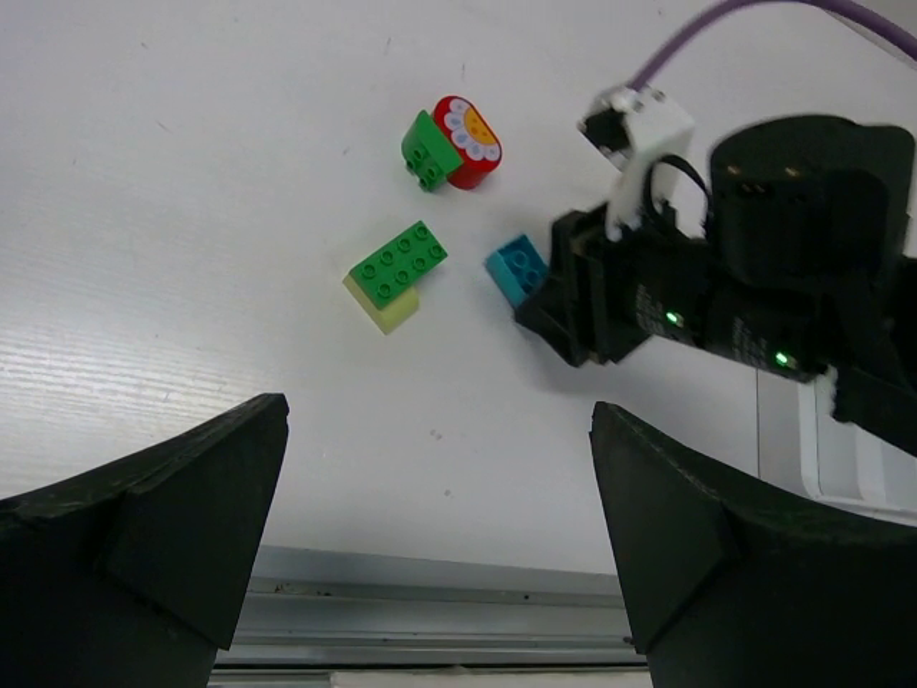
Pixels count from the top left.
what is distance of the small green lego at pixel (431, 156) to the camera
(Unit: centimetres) 39.5 centimetres.
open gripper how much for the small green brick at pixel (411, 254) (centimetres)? 3.1 centimetres.
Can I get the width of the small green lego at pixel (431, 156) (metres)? 0.035 metres.
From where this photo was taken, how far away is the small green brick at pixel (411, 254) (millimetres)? 378 millimetres.
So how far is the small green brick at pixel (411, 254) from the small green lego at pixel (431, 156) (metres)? 0.075 metres.
